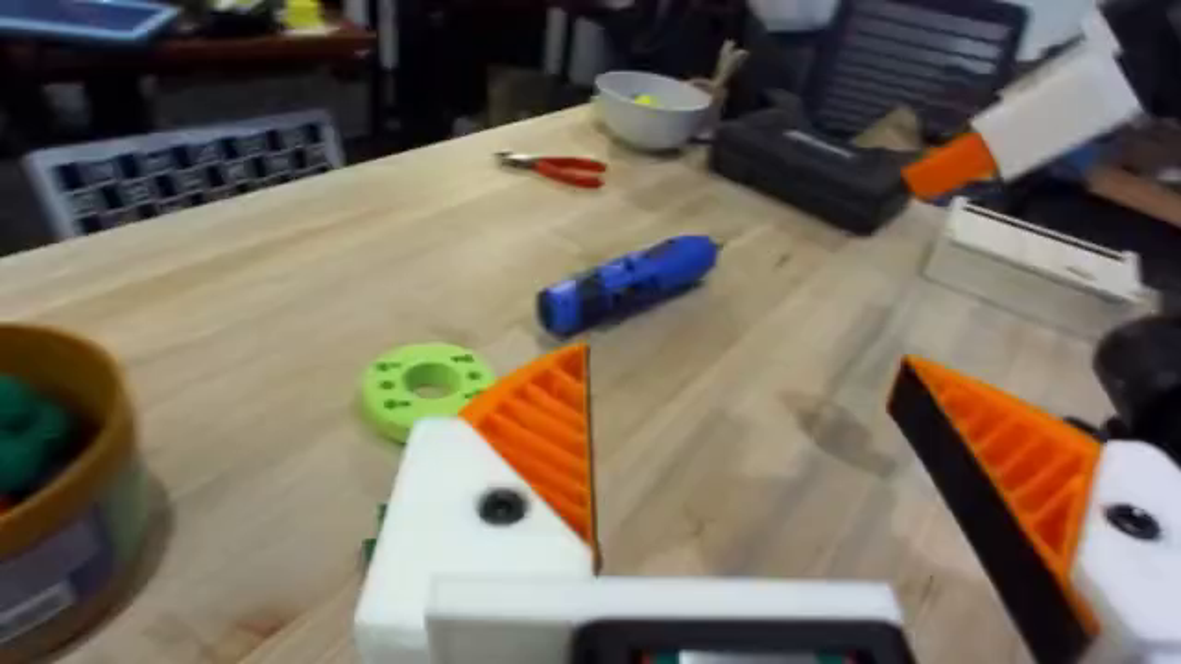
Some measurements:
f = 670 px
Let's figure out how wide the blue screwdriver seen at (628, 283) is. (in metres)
My estimate is 0.05 metres.
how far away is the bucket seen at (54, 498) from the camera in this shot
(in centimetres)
26 centimetres.
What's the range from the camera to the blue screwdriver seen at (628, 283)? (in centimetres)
56 centimetres from the camera.
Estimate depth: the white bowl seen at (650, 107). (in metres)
The depth is 0.84 metres.
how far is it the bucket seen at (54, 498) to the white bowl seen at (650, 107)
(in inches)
Approximately 29 inches.
